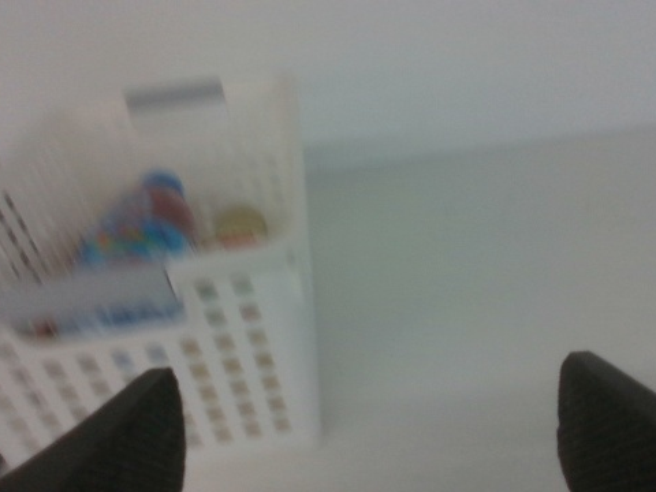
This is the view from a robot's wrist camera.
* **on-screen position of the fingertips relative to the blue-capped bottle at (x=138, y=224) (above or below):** below
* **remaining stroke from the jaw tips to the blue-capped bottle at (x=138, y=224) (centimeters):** 25.2
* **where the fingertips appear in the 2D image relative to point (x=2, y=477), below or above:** above
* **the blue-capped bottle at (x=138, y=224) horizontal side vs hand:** left
